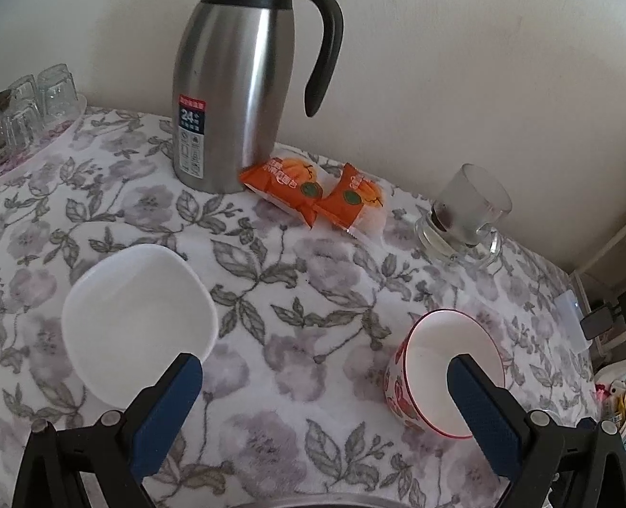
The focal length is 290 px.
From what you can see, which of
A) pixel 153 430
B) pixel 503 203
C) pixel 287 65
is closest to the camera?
pixel 153 430

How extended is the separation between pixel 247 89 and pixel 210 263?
0.560ft

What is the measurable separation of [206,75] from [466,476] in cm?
45.9

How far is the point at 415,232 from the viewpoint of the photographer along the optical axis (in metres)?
0.37

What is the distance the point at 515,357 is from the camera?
0.965 ft

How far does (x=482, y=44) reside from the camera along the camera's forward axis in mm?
264

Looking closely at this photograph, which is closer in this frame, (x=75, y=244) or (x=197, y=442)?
(x=197, y=442)

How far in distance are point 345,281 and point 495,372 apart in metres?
0.18

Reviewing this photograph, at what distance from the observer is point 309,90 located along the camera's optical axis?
23.5cm

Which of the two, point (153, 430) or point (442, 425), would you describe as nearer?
point (153, 430)

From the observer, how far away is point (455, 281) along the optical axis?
34.0 centimetres

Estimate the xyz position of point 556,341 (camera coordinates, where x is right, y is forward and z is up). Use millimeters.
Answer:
(395, 336, -135)

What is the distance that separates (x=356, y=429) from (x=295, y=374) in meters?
0.07

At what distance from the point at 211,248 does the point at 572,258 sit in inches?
28.45

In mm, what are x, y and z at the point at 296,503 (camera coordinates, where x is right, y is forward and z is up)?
(-11, 119, -138)

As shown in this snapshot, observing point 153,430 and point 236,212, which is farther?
point 236,212

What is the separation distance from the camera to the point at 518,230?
0.47 meters

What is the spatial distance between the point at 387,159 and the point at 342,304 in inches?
10.55

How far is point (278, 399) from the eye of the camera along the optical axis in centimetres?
21.3

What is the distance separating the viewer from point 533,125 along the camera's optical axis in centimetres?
32.3

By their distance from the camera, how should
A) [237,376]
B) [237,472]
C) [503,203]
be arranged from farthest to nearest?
1. [503,203]
2. [237,376]
3. [237,472]

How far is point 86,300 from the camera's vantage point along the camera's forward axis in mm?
167

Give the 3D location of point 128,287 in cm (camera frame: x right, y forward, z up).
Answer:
(-15.3, 20.6, -2.5)
